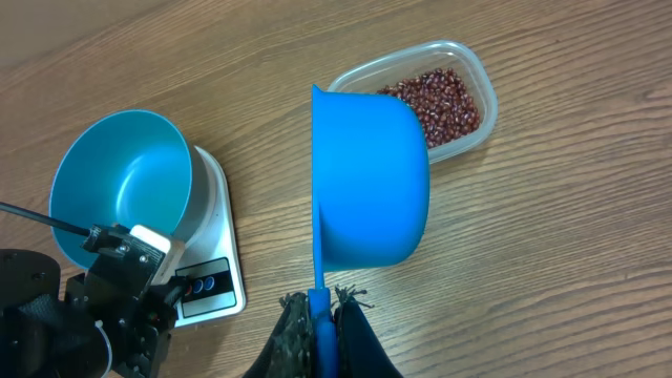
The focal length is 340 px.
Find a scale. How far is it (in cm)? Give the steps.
Position in the image: (213, 300)
Opposite edges: (210, 154), (210, 319)
Apparent size = 319 − 154 = 165 px
Actual size ≈ 19.2 cm
Distance = focal length × actual size ÷ apparent size = 340 × 19.2 ÷ 165 = 39.6 cm
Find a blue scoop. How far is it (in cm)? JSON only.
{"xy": [370, 148], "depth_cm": 10.5}
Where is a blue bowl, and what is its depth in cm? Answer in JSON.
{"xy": [131, 179], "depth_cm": 41.3}
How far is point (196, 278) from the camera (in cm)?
38.6
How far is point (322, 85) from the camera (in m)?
0.436
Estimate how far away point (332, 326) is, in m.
0.074
